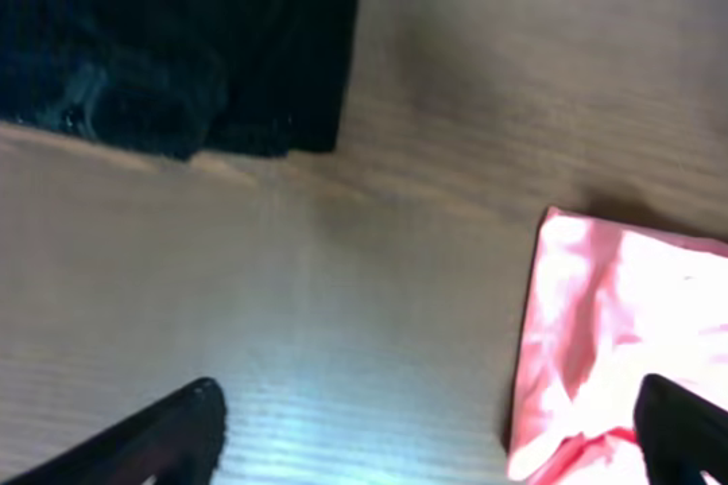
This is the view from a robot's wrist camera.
* **lateral correction for the pink cloth at 694,310 (inches; count left as positive):** -6.5
* **jaw alignment to the black cloth at 167,78 (inches; use signs: + is left and down):** (5.4, -1.9)
* **forward reach from the fingertips to the black cloth at 167,78 (inches):** 7.0
